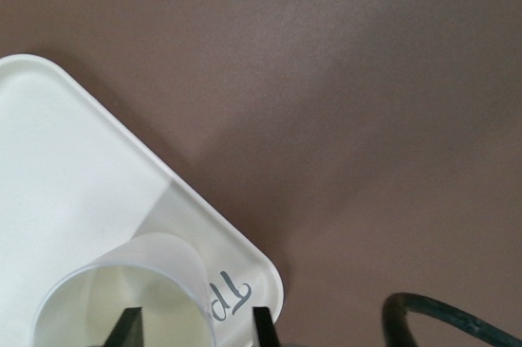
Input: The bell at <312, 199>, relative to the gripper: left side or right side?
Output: not visible
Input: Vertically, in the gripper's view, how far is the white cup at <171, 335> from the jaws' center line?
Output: down 29 millimeters
